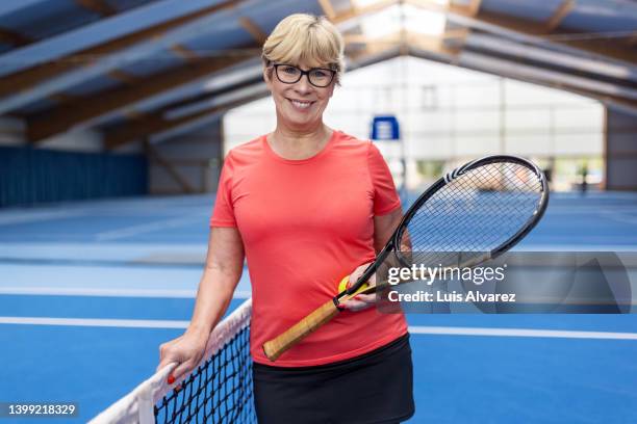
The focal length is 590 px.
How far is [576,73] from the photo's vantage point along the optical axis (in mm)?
19516

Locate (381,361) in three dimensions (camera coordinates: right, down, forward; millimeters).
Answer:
(139, 330, 1309)

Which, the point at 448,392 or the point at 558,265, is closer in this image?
the point at 558,265

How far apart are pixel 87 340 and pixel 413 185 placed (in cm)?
2190

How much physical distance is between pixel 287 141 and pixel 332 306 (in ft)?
1.18

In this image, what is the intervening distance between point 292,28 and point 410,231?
24.3 inches

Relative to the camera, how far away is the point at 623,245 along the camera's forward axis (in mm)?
7922

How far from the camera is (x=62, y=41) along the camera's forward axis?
1168 cm

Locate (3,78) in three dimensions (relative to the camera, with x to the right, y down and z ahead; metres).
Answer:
(-7.32, -3.11, 13.78)

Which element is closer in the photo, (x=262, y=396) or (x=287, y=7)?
(x=262, y=396)

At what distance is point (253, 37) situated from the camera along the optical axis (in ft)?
54.9

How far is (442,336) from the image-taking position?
3.87m

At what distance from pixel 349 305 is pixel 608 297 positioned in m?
1.29

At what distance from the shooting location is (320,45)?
3.79ft

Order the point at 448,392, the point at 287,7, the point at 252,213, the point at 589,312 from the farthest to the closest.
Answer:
the point at 287,7, the point at 448,392, the point at 589,312, the point at 252,213

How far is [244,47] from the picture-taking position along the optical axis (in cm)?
1742

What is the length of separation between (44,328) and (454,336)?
9.20 feet

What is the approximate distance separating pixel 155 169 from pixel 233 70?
1061 cm

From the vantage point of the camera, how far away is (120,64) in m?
14.2

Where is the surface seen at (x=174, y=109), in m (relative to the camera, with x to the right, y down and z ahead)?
(-5.46, -3.89, 22.48)

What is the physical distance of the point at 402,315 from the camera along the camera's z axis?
1366 millimetres

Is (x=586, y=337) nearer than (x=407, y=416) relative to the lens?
No

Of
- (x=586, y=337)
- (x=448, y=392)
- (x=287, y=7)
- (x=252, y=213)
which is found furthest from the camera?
(x=287, y=7)
